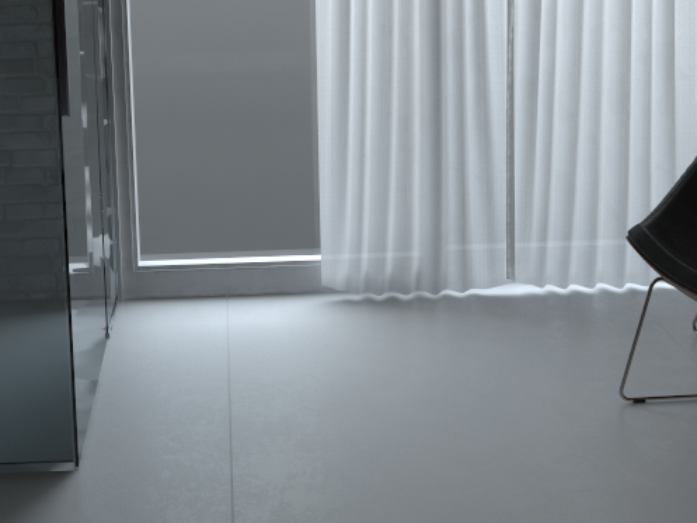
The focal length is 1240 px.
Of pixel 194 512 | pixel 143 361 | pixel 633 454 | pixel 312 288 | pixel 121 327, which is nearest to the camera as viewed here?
pixel 194 512

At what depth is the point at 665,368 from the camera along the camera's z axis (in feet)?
11.6

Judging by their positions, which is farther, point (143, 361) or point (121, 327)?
point (121, 327)

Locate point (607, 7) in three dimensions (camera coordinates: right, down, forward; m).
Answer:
(0.83, -0.81, 3.94)

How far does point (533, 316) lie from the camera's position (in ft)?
12.9

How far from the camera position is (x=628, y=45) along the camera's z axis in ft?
12.8

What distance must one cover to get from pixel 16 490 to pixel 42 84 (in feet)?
3.01

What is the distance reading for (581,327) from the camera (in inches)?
151

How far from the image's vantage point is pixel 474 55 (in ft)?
12.8

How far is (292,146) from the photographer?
406 centimetres

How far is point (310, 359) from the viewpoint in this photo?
3599 millimetres

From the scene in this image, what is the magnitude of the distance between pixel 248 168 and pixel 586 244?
112 centimetres

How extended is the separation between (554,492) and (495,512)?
0.16 m

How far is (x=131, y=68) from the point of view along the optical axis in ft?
12.9

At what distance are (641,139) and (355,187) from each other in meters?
0.93

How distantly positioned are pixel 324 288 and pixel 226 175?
494 millimetres

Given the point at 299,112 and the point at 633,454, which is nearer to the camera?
the point at 633,454

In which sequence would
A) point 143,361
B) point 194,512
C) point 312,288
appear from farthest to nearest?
point 312,288 > point 143,361 > point 194,512

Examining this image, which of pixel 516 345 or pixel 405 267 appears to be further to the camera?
pixel 405 267

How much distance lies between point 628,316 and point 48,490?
1909 mm

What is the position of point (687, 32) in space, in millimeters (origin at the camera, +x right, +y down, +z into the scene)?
(1072, -724, 3954)

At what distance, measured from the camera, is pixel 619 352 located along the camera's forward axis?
365 centimetres

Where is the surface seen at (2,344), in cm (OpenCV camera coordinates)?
(-79, 19, 284)
